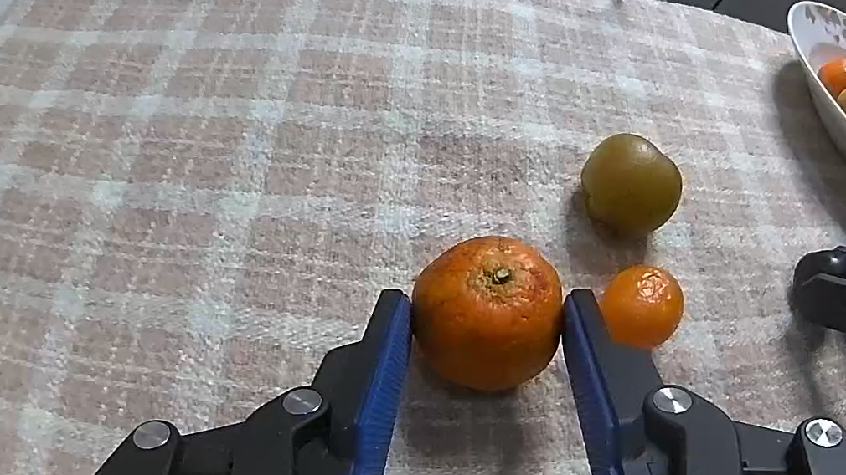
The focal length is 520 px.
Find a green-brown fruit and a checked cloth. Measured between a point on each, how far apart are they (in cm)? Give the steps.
Green-brown fruit: at (630, 183), depth ~ 15.3 cm
Checked cloth: at (180, 152), depth ~ 14.6 cm
Offset in the image plane ~ 14.4 cm
Depth offset = 15.3 - 14.6 = 0.7 cm
Distance = sqrt(offset in the image plane**2 + depth offset**2) = sqrt(14.4**2 + 0.7**2) = 14.4 cm
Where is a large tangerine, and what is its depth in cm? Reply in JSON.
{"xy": [487, 313], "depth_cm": 11.1}
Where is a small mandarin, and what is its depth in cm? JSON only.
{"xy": [642, 307], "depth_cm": 13.1}
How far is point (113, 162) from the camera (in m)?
0.137
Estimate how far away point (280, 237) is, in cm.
13.9
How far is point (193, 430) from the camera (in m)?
0.099
